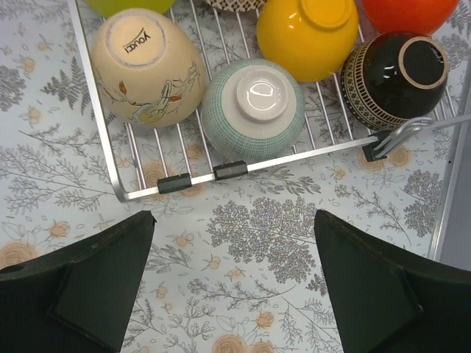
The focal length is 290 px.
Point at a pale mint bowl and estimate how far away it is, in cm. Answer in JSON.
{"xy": [252, 117], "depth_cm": 25.4}
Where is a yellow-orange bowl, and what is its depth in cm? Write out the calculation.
Location: (306, 36)
Edge pixels: (257, 40), (355, 40)
Span in pixels = 355 - 257 = 98 px
True span ~ 10.0 cm
Distance = focal length * true span / span in pixels = 290 * 10.0 / 98 = 29.6 cm
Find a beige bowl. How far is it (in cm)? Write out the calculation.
Location: (148, 65)
Edge pixels: (96, 80), (199, 54)
Span in pixels = sqrt((199 - 96)**2 + (80 - 54)**2) = 106 px
True span ~ 9.3 cm
Distance = focal length * true span / span in pixels = 290 * 9.3 / 106 = 25.4 cm
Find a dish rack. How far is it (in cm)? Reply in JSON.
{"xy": [377, 145], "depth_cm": 31.2}
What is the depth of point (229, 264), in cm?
34.5
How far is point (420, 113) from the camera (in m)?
0.298
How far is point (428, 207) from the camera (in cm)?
38.8
